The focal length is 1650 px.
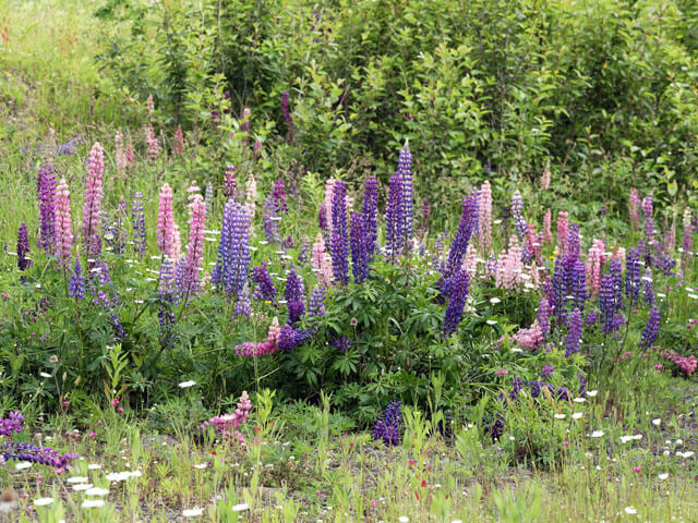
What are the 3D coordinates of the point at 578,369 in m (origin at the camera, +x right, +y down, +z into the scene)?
(1.35, 0.64, 9.73)

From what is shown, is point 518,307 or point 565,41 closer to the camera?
point 518,307

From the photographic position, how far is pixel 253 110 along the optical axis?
18859mm

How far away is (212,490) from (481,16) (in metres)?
11.3

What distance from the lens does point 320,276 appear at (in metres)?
10.3

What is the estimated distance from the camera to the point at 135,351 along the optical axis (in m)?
8.85

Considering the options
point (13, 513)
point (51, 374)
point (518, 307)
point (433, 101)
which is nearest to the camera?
point (13, 513)

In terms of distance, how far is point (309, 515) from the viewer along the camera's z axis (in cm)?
700

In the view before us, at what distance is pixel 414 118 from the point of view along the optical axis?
1766cm

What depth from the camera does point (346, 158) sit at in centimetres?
1764

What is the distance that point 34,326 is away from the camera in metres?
9.05

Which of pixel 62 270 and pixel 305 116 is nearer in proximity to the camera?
pixel 62 270

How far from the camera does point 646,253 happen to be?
582 inches

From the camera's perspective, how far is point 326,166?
56.8 feet

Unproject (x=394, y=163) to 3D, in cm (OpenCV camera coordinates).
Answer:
(49, -106, 1798)

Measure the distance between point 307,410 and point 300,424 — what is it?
39 centimetres

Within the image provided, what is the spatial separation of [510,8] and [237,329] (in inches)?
353

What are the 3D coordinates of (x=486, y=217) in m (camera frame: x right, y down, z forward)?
(1.11, -0.35, 13.28)

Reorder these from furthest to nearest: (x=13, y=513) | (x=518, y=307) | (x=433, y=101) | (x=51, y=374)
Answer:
1. (x=433, y=101)
2. (x=518, y=307)
3. (x=51, y=374)
4. (x=13, y=513)

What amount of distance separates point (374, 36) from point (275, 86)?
1.35 meters

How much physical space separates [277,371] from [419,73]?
913 centimetres

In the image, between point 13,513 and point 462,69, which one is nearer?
point 13,513

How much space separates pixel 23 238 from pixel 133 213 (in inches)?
73.7
